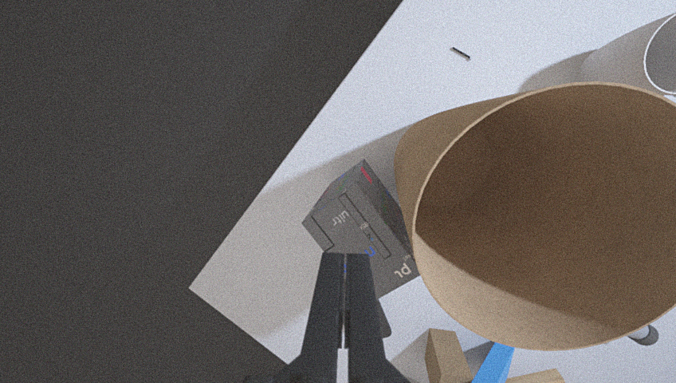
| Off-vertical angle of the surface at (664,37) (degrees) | 6° |
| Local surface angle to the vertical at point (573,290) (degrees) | 0° |
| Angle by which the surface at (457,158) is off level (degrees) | 0° |
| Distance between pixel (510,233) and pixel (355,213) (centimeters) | 15.7 cm |
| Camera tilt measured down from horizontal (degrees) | 74° |
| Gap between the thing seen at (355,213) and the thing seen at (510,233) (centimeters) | 1.2 cm |
